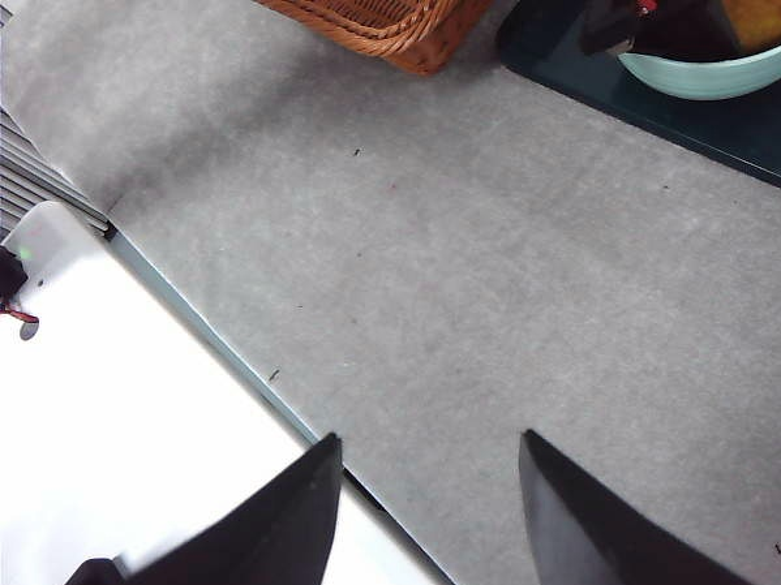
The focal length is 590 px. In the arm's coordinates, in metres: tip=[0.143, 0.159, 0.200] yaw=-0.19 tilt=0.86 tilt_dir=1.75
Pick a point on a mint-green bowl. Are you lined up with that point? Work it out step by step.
Mint-green bowl: pixel (722, 78)
Spot straight below the gripper: (575, 519)
Gap right in the image ≈ 0.094 m
Gap up in the image ≈ 0.186 m
Image right, in the arm's axes = (cos(yaw), sin(yaw)) = (cos(-0.19), sin(-0.19)) = (0.982, -0.189)
Image up, in the arm's axes = (-sin(yaw), cos(yaw)) = (0.189, 0.982)
Move = gap right × image right + gap up × image up = 0.094 × (0.982, -0.189) + 0.186 × (0.189, 0.982) = (0.127, 0.165) m
Goal = tip + move = (0.143, 0.159) + (0.127, 0.165) = (0.270, 0.324) m
Length of the move = √(0.127² + 0.165²) = 0.208 m
Lined up (within 0.02 m)? 0.208 ≥ 0.02, so no
